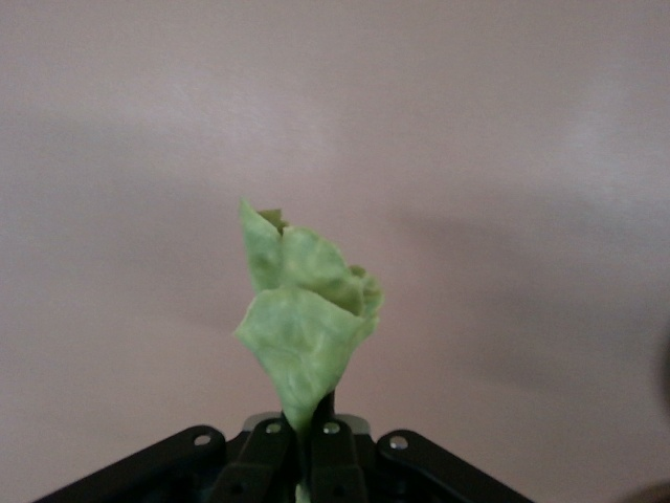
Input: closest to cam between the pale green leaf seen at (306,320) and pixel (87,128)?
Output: The pale green leaf seen at (306,320)
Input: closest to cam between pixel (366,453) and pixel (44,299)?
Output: Pixel (366,453)
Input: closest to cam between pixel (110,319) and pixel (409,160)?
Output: Pixel (409,160)
